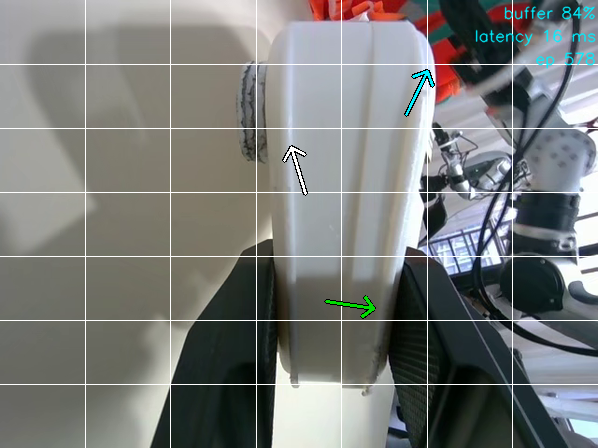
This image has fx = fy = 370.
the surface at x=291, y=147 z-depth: 6.4 cm
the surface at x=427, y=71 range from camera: 6.3 cm
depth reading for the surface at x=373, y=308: 7.1 cm
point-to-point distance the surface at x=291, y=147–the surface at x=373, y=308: 3.4 cm
